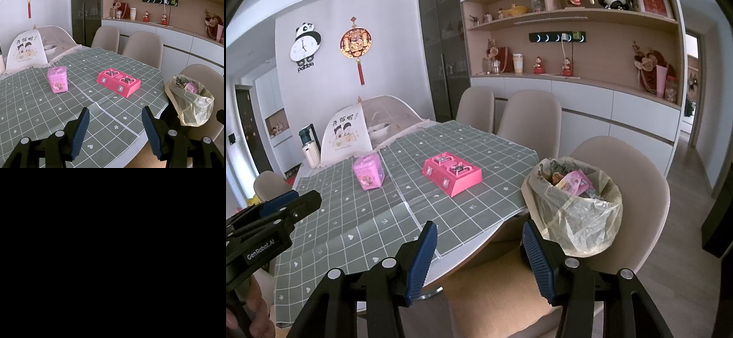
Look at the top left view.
> Length of the pink toy stove near (118,83) (longest side)? Answer in a sentence.
It's 18.1 cm long.
> The pink tin near (57,82) and the pink toy stove near (118,83): distance? Tell me briefly.
24.4 cm or so.
> The pink toy stove near (118,83) — depth? Answer in a sentence.
The camera is 49.8 cm from the pink toy stove near (118,83).
